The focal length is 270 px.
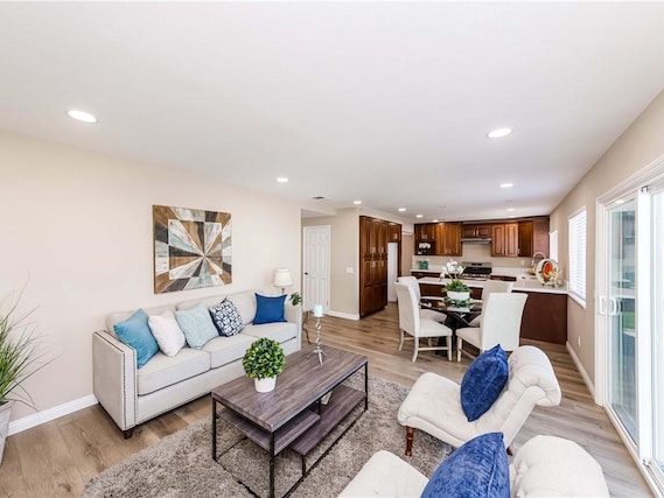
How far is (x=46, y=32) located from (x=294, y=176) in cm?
246

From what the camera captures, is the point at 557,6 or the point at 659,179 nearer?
the point at 557,6

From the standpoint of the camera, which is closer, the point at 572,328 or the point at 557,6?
the point at 557,6

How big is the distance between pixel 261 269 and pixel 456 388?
3082 mm

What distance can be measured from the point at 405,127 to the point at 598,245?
7.42 feet

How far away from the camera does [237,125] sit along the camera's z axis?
201cm

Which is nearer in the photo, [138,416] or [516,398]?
[516,398]

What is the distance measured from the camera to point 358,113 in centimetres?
189

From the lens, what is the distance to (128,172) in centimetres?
273

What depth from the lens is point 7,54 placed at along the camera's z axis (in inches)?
48.1

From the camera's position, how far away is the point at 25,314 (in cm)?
211

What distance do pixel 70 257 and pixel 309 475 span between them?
268cm

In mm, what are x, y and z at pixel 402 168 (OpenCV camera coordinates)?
(783, -924, 3198)

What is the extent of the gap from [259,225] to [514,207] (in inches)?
204

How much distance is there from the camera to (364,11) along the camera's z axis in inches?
42.2

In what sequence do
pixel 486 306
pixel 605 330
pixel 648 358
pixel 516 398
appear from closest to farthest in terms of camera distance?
pixel 516 398
pixel 648 358
pixel 605 330
pixel 486 306

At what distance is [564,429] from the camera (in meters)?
2.39

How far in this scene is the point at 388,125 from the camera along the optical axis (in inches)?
81.9

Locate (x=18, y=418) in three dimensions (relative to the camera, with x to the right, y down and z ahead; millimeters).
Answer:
(-2556, 1373, 2070)

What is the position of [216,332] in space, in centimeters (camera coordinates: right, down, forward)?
(-133, 95, 303)

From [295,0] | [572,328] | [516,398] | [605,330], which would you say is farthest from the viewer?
[572,328]

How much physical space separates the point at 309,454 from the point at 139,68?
2.63 m

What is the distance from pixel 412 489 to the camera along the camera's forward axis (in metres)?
1.28
